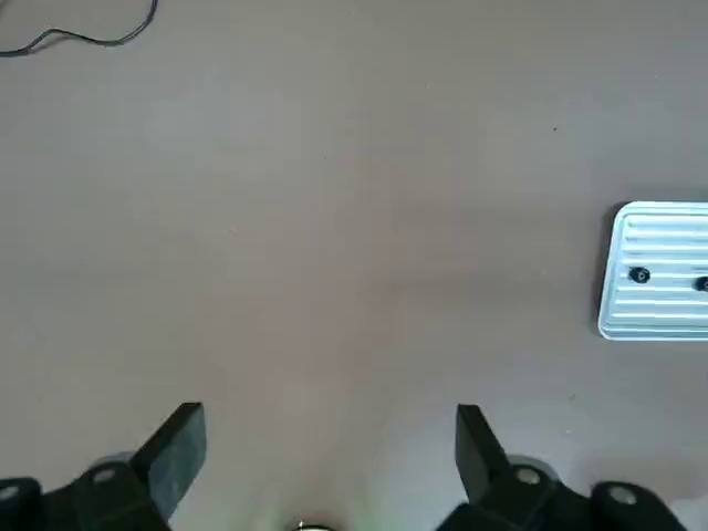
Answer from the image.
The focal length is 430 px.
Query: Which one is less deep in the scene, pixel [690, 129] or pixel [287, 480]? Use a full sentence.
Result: Of the two, pixel [690, 129] and pixel [287, 480], the one nearest the camera is pixel [690, 129].
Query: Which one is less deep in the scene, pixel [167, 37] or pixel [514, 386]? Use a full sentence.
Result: When pixel [167, 37] and pixel [514, 386] are compared by distance to the camera, the closer is pixel [167, 37].
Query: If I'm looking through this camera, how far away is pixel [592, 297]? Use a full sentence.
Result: Pixel [592, 297] sits 61.1 cm from the camera.
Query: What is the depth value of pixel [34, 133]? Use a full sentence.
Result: Relative to the camera, pixel [34, 133] sits at a depth of 54.5 cm.
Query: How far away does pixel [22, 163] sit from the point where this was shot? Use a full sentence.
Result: The camera is separated from pixel [22, 163] by 55.3 cm.
